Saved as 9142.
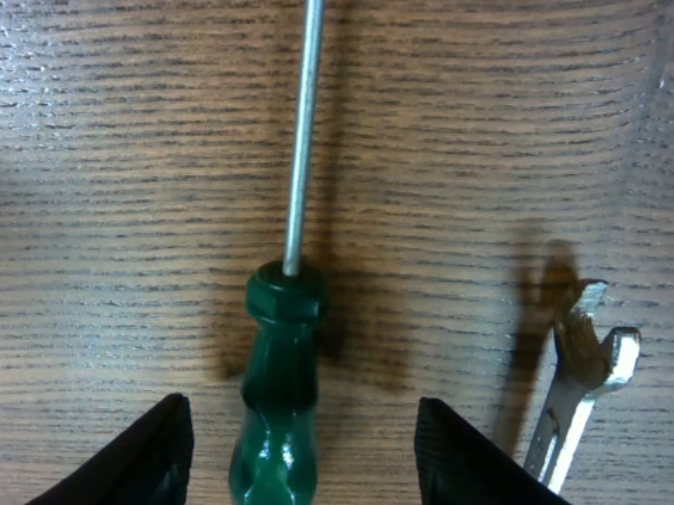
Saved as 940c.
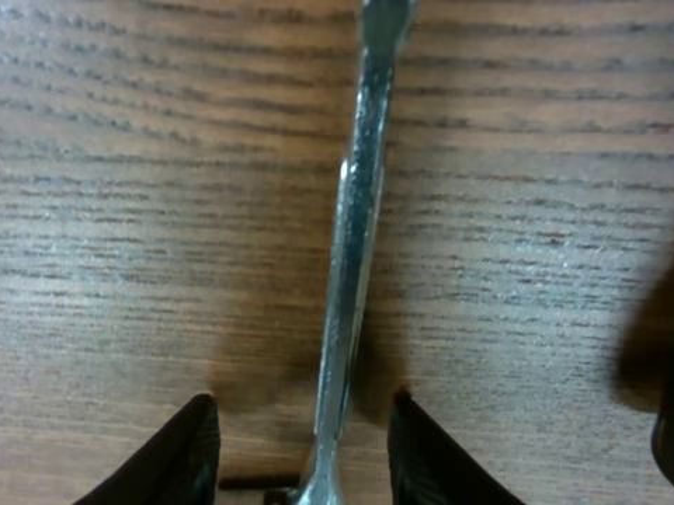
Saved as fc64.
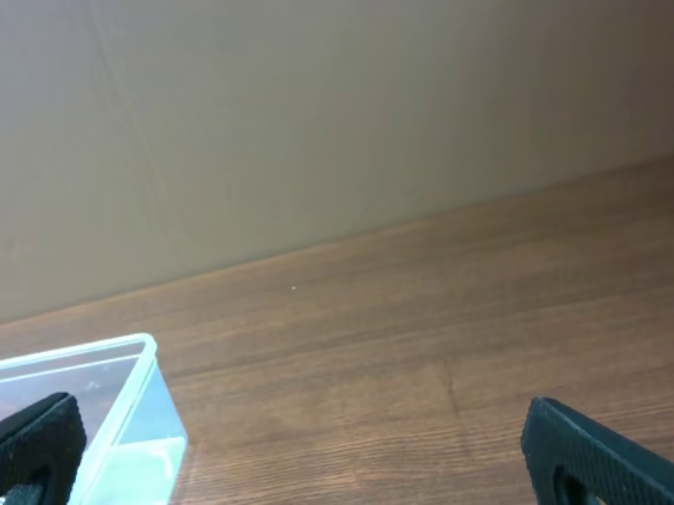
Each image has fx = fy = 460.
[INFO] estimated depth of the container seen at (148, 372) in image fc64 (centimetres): 23.3
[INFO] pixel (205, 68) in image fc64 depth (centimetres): 53.3
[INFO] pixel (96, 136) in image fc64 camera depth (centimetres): 56.1
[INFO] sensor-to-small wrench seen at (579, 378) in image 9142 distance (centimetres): 8.9
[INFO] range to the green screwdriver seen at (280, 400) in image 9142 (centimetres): 8.6
